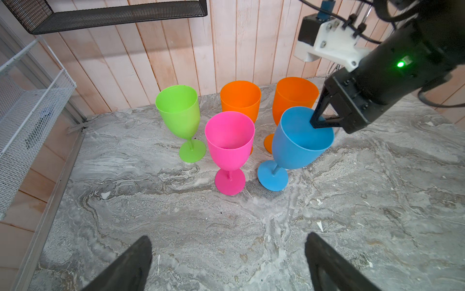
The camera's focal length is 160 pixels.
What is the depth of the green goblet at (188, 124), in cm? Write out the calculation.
Physical size: about 18.3 cm
Edge pixels: (170, 86), (203, 156)
Size in pixels = sqrt((203 - 170)^2 + (156 - 86)^2) = 77 px
Depth = focal length * physical size / size in pixels = 160 * 18.3 / 77 = 38.0 cm
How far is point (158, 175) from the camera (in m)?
0.41
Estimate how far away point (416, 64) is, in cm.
14.3
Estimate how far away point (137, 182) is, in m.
0.41
